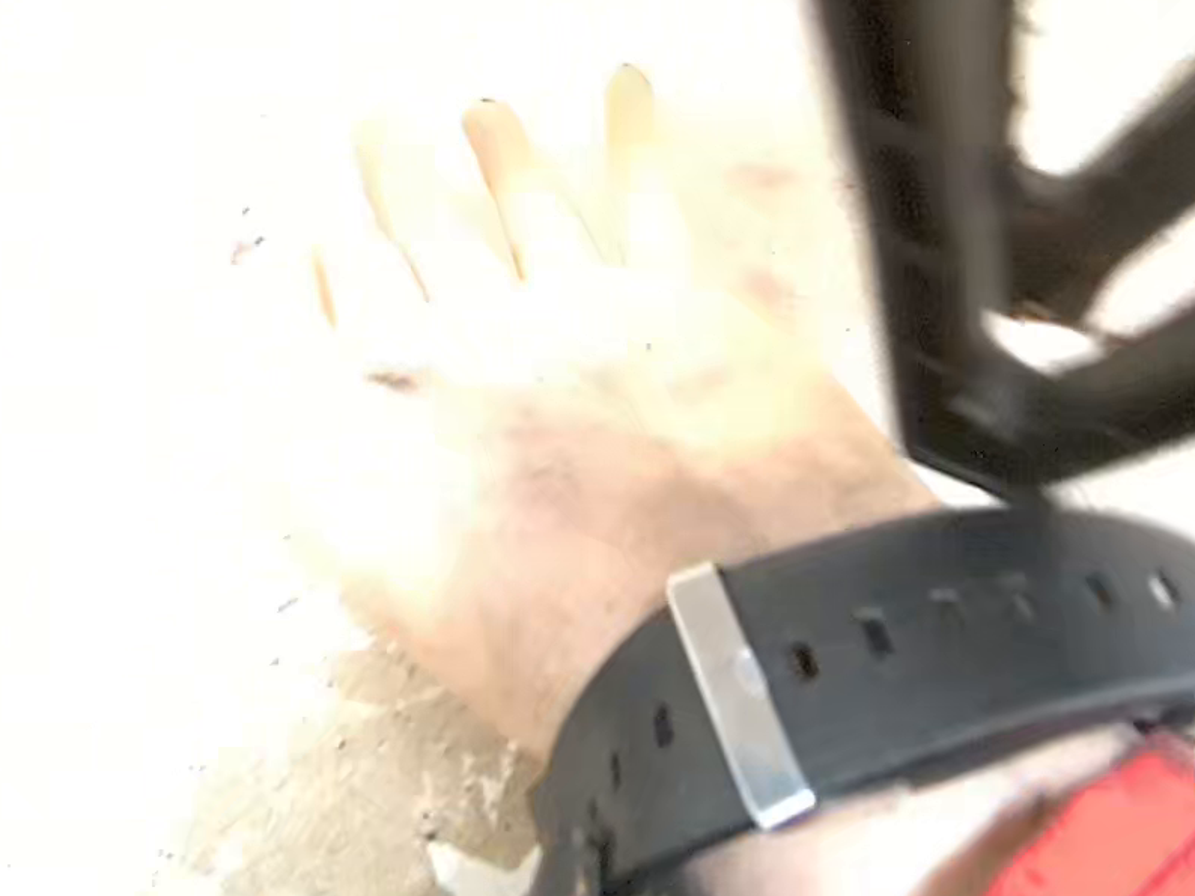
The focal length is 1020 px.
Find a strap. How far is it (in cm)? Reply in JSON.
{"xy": [863, 660], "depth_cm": 8.4}
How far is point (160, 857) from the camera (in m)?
0.153
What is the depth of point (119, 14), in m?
0.414
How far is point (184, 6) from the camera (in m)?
0.415
